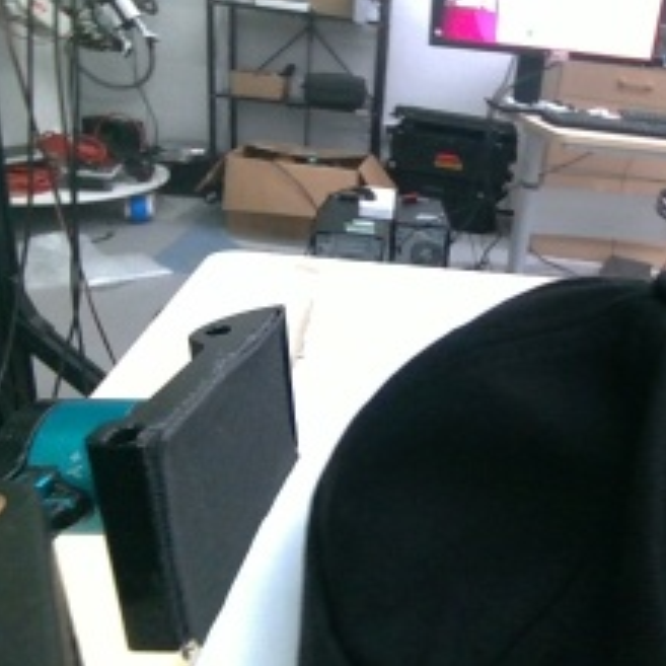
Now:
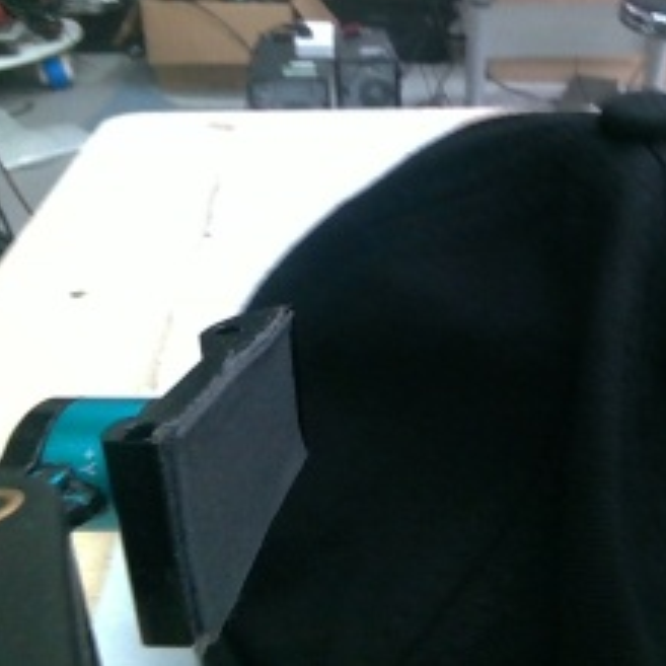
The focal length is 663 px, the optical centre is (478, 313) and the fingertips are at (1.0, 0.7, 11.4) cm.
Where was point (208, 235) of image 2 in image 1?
[301, 357]
